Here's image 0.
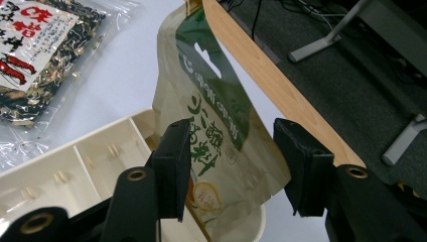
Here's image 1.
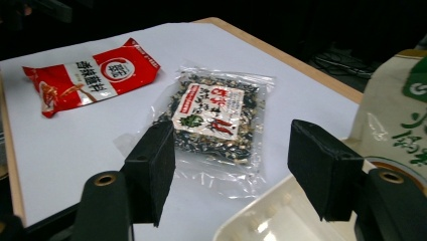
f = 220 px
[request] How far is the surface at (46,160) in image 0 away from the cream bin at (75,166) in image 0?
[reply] 33 mm
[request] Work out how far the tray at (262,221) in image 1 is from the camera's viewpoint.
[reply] 236 mm
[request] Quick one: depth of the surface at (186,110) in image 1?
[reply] 345 mm
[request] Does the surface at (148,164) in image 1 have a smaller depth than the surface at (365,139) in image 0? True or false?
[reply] true
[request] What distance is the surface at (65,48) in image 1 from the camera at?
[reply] 499 mm
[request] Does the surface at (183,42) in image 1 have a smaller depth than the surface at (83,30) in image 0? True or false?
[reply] false
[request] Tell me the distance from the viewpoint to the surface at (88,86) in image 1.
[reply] 398 mm
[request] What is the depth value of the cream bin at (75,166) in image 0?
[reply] 205 mm
